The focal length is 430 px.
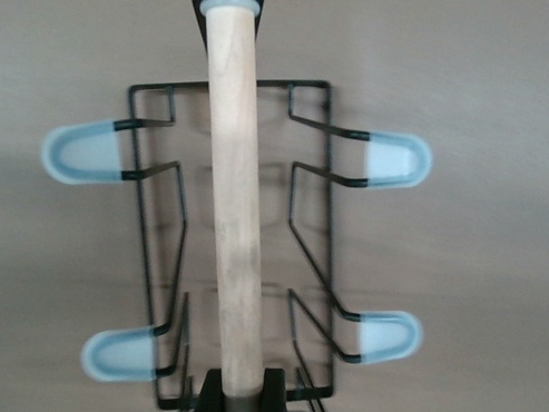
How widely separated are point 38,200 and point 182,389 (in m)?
0.17

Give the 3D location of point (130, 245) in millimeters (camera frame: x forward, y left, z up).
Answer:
(300, 100, -28)

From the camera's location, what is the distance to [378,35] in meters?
0.29

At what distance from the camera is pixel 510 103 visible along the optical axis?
0.30m

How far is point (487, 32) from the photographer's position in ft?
0.95

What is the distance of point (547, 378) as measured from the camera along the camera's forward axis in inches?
12.82

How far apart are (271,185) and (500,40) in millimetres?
180

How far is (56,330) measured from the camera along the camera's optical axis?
0.31m

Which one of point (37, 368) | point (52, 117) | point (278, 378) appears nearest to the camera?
point (278, 378)

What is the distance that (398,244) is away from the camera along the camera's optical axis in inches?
12.09

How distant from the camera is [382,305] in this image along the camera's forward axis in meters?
0.31

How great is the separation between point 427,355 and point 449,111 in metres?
0.18

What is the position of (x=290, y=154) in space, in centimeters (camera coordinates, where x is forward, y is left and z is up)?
(29.6, -1.1, 3.5)

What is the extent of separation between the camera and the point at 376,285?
310 mm

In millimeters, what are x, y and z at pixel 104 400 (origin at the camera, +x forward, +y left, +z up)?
(314, 128, -146)

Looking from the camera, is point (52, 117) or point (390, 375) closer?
point (52, 117)

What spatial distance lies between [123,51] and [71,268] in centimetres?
15.2

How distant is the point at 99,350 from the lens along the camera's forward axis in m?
0.15

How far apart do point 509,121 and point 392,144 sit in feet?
0.60

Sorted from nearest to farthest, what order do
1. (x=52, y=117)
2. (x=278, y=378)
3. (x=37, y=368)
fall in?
1. (x=278, y=378)
2. (x=52, y=117)
3. (x=37, y=368)

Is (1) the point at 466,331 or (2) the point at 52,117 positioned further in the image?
(1) the point at 466,331

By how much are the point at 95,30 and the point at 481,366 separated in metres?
0.36

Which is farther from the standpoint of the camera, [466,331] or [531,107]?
[466,331]
